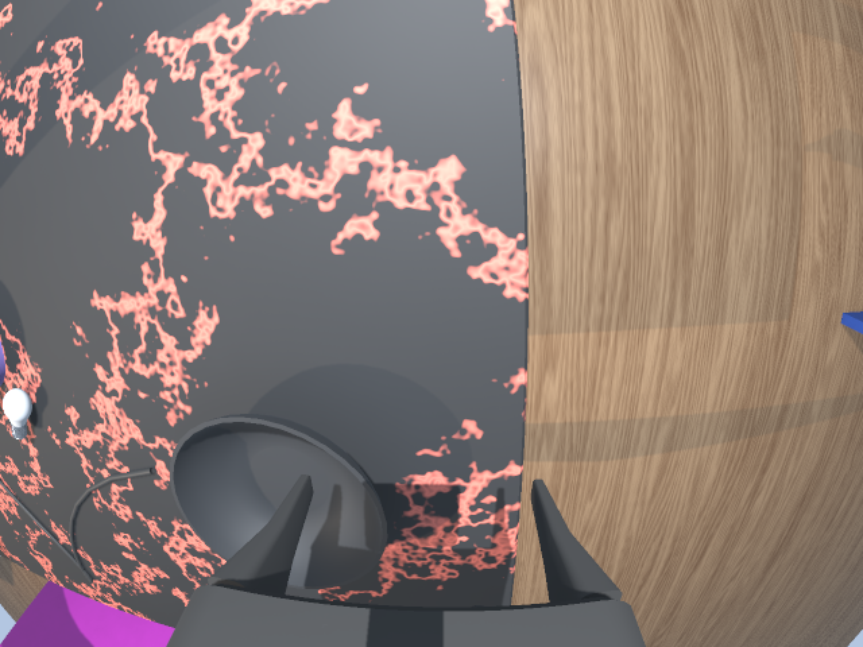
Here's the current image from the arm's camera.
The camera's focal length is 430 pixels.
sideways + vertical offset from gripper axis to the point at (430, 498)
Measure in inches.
Right 0.1 inches and down 3.1 inches

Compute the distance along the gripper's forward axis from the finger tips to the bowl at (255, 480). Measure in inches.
3.2 inches

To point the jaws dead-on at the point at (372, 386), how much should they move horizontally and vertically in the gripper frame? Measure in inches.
Left 1.2 inches and up 0.2 inches

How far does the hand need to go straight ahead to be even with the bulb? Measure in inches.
2.5 inches

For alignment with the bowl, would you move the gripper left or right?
Left

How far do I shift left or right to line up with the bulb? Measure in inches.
Left 13.7 inches

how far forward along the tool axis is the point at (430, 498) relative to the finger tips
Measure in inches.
3.3 inches

